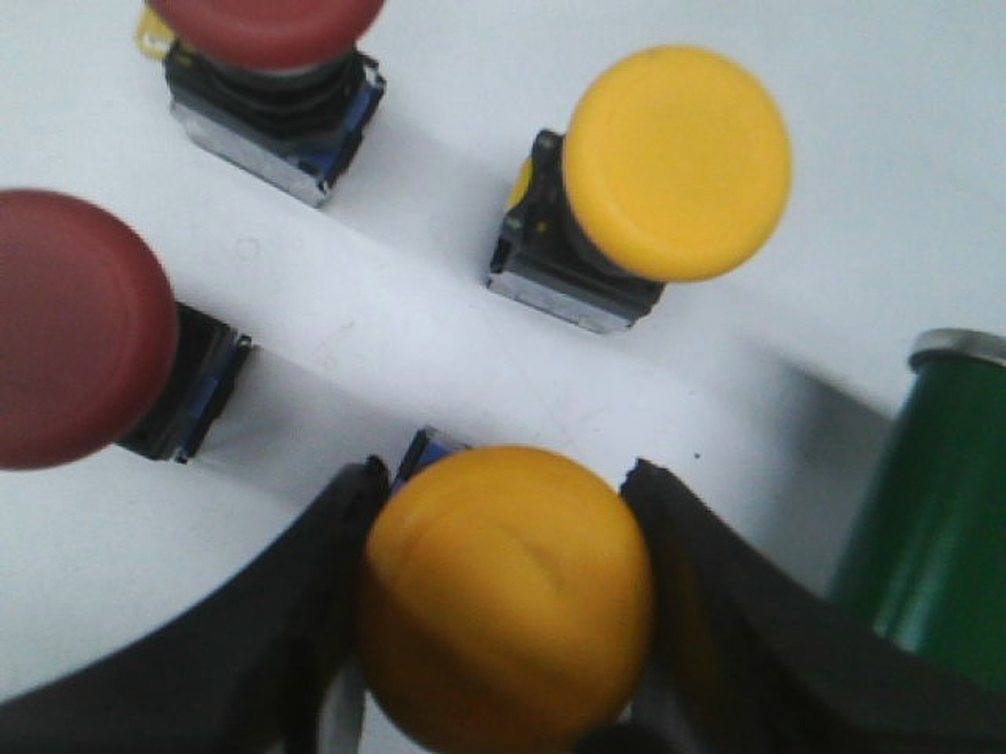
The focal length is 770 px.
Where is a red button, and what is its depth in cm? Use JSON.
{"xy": [88, 314], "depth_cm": 10.7}
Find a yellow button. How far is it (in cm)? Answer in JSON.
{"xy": [676, 153], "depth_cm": 12.7}
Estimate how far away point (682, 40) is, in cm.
21.6
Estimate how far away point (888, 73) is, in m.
0.227
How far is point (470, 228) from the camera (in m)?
0.198
